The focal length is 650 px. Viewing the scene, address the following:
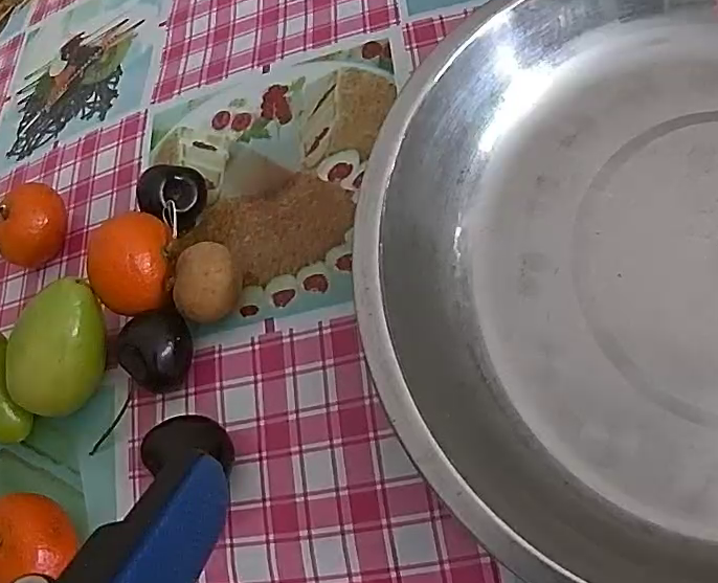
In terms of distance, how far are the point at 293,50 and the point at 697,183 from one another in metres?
0.180

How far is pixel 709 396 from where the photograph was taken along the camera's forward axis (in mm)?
164

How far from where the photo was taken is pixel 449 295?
19.4 centimetres

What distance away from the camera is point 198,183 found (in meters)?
0.241

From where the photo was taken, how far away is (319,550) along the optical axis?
7.20 inches

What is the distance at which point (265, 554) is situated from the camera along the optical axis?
0.615 feet

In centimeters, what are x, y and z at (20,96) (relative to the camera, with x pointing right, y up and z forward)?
(-21.2, 11.4, 34.2)

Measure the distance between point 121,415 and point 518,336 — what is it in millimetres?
142

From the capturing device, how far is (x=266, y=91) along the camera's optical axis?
0.873 ft

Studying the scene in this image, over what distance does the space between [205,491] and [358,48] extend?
20.7 cm

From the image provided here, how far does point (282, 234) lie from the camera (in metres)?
0.234

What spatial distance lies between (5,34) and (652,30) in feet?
1.359

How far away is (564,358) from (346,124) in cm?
12.5

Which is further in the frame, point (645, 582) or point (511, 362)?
point (511, 362)

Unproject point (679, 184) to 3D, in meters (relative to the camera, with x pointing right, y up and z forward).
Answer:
(0.105, 0.036, 0.191)

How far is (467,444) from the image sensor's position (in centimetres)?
16.0

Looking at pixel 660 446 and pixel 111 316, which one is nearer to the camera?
pixel 660 446

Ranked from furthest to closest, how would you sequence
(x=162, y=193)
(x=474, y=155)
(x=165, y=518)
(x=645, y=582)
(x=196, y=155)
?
(x=196, y=155)
(x=162, y=193)
(x=474, y=155)
(x=645, y=582)
(x=165, y=518)

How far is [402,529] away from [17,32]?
0.403 m

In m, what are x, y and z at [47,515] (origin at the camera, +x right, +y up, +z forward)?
(-0.111, -0.076, 0.195)

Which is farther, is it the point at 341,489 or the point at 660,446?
the point at 341,489

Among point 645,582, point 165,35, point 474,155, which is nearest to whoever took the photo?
point 645,582

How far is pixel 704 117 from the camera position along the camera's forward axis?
0.197 meters
